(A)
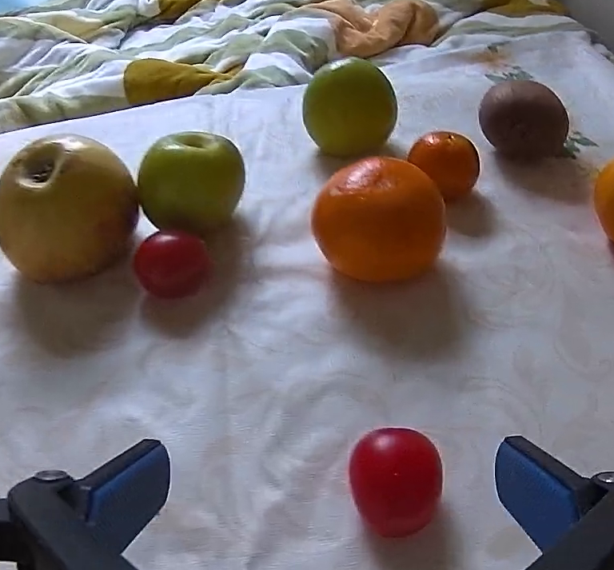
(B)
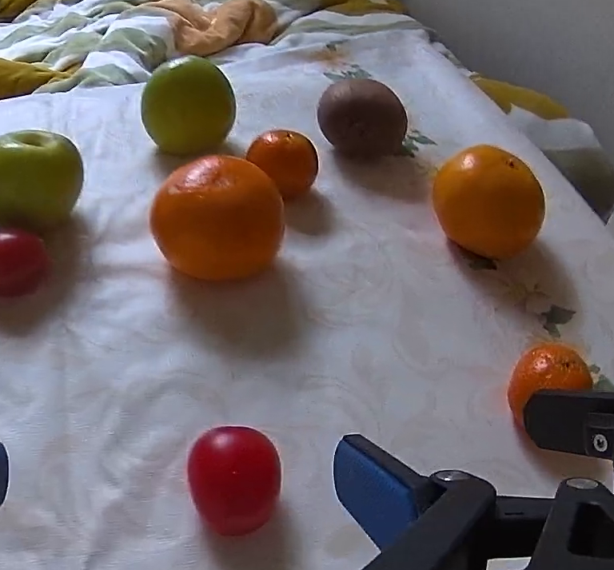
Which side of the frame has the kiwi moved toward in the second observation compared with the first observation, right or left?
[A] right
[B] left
B
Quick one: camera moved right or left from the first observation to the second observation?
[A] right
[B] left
A
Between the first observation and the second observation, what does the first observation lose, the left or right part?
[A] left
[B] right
B
